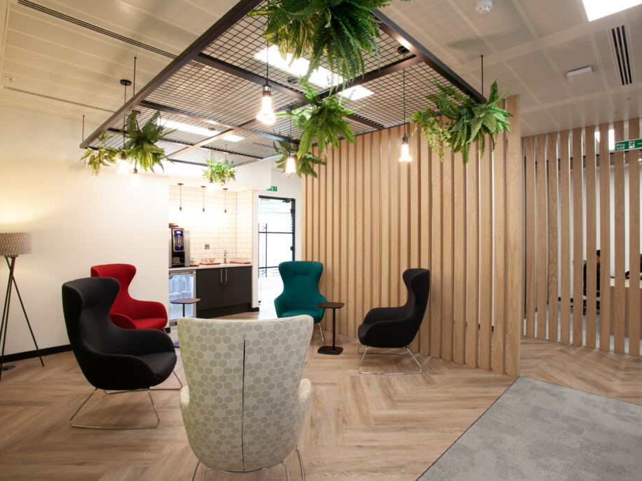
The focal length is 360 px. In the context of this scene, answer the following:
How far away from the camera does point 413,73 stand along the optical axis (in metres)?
3.53

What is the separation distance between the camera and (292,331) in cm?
201

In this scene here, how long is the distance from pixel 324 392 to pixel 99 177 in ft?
15.6

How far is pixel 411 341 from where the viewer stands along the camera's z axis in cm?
457

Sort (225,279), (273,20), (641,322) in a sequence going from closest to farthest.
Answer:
(273,20) → (641,322) → (225,279)

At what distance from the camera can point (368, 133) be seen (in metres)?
5.53

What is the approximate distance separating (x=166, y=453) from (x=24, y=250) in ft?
11.2

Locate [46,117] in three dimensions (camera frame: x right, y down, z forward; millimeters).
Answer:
(-3933, -1765, 5148)

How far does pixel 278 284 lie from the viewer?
10801mm

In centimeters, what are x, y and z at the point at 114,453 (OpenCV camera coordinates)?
(-155, 160, 269)

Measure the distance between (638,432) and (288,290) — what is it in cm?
435

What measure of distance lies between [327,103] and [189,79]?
155 cm

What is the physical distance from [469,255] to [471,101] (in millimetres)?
1868

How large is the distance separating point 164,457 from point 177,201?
6206 millimetres

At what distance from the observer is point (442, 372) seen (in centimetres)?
431

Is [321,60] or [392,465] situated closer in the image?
[321,60]

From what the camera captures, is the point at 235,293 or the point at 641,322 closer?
the point at 641,322

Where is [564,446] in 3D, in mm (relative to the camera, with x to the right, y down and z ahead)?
(1887, 1593, 2797)

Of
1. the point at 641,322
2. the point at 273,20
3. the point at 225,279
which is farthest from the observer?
the point at 225,279

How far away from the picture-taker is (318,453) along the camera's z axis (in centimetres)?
271

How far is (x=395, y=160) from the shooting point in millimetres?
5218

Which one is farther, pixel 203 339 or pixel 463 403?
pixel 463 403

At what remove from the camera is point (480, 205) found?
15.0 feet
